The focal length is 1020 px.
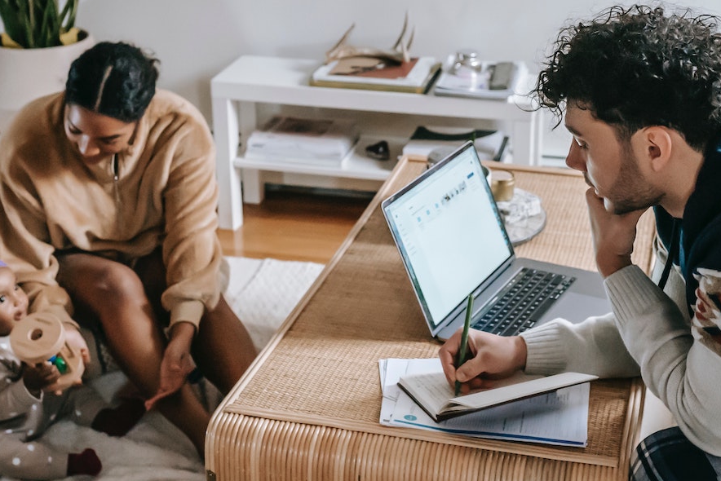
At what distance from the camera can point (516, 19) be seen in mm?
3062

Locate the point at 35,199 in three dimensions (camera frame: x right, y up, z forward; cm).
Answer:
(-64, 8, 210)

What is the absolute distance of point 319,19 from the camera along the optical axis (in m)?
3.21

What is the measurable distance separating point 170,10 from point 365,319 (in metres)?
1.97

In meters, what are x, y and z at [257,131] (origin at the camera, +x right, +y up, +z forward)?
(-0.31, 0.33, 3.14)

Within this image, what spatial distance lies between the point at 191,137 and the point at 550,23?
1349 millimetres

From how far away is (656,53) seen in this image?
3.79ft

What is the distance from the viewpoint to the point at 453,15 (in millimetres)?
3107

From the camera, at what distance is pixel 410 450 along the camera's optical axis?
1.33 m

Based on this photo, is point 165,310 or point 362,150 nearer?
point 165,310

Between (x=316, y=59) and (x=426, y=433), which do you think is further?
(x=316, y=59)

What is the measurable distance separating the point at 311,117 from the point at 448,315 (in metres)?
1.77

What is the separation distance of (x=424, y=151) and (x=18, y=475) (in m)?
1.45

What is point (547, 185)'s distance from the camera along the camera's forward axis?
84.9 inches

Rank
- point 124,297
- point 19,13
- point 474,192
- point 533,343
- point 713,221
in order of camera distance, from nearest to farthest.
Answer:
point 713,221, point 533,343, point 474,192, point 124,297, point 19,13

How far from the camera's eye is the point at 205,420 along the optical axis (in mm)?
2055

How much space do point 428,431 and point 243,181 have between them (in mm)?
2078

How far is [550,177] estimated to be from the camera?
2195 millimetres

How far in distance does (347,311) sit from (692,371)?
629 mm

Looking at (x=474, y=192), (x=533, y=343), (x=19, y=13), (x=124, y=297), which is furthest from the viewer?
(x=19, y=13)

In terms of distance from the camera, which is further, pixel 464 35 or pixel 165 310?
pixel 464 35

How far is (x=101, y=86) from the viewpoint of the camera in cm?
192

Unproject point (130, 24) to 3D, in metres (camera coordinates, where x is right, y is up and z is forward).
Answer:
(-0.75, 0.70, 3.37)
